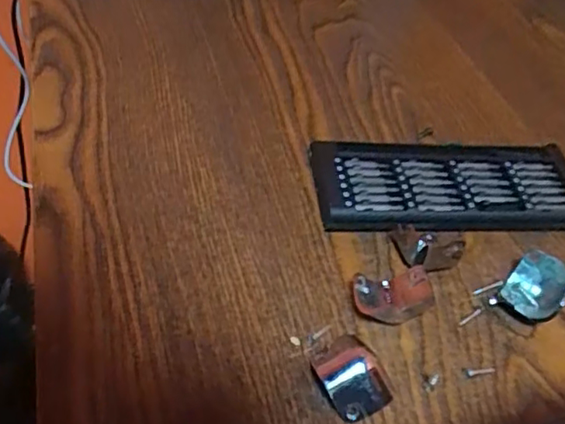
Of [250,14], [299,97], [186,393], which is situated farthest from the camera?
[250,14]

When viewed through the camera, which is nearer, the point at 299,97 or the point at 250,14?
the point at 299,97

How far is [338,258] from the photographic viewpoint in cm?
31.0

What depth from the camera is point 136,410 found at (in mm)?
252

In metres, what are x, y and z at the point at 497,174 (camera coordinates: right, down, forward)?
(0.121, -0.021, 0.340)

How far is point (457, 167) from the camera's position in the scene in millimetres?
338

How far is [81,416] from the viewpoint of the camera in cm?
24.9

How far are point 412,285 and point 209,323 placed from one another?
0.097 metres

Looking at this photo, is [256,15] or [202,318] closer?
[202,318]

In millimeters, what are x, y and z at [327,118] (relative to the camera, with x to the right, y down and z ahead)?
(29, -59, 380)

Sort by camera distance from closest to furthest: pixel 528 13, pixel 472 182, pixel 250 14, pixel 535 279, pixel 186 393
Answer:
pixel 186 393
pixel 535 279
pixel 472 182
pixel 250 14
pixel 528 13

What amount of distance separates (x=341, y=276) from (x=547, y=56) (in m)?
0.259

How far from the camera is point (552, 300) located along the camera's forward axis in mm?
296

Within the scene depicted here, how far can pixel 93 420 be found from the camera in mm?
248

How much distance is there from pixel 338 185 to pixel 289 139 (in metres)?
0.058

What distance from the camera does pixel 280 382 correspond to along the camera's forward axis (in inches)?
10.36

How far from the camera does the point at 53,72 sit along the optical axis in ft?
2.012

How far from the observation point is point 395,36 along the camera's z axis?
440 mm

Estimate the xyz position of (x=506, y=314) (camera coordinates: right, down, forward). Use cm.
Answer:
(11.0, 5.1, 29.6)

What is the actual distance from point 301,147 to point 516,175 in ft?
0.406

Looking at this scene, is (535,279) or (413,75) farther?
(413,75)

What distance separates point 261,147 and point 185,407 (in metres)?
0.159

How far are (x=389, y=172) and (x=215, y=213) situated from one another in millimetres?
97
